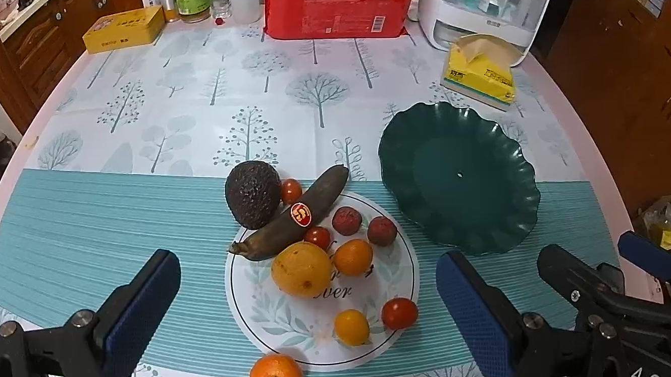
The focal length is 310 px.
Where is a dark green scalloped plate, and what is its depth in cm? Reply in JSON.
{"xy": [456, 175], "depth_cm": 37.5}
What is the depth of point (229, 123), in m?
0.425
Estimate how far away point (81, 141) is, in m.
0.398
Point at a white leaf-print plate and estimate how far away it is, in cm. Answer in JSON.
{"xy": [276, 321], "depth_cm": 27.1}
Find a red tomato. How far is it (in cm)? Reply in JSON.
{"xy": [400, 312], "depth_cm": 25.6}
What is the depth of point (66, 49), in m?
1.205
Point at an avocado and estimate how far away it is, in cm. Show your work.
Pixel: (251, 184)
Edge pixels: (225, 195), (279, 195)
Span in the image = 279 − 225 = 54 px
Physical span ≈ 5.5 cm
Distance = focal length × physical span / span in the image = 310 × 5.5 / 54 = 31.6 cm
